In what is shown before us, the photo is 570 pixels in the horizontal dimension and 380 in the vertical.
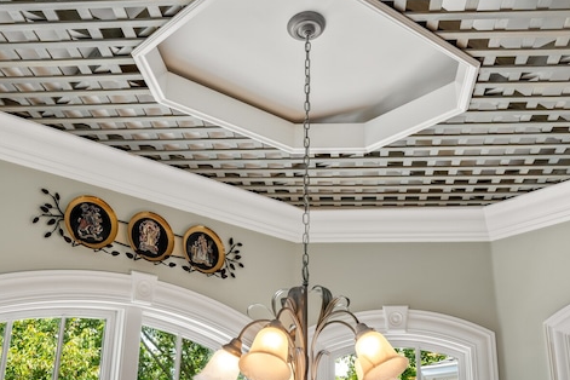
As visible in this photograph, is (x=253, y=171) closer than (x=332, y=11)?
No

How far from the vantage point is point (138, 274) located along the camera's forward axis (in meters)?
3.50

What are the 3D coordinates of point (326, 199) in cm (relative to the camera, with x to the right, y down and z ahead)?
(24, 5, 411)

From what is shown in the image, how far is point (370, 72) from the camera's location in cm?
321

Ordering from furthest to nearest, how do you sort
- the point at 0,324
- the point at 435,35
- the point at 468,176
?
the point at 468,176 > the point at 0,324 > the point at 435,35

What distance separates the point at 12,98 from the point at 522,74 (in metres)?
2.19

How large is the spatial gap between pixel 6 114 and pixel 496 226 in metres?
2.70

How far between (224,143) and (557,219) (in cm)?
188

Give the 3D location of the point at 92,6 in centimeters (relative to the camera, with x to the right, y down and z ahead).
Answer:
(-68, -65, 254)

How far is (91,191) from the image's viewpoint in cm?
353

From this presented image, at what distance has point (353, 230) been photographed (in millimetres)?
4178

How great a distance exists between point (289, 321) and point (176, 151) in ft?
3.85

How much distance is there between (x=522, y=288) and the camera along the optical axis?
13.0 feet

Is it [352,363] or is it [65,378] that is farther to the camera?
[352,363]

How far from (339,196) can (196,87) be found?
1.18 m

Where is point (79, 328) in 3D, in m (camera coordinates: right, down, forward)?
(-0.97, 0.66, 3.41)

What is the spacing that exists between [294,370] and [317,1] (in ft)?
4.56

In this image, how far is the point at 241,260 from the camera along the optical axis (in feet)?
13.0

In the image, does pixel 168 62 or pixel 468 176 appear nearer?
pixel 168 62

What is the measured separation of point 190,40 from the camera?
3005 mm

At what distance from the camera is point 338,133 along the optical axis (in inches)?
139

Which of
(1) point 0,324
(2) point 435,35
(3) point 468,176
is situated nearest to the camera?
(2) point 435,35

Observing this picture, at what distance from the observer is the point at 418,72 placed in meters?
3.18
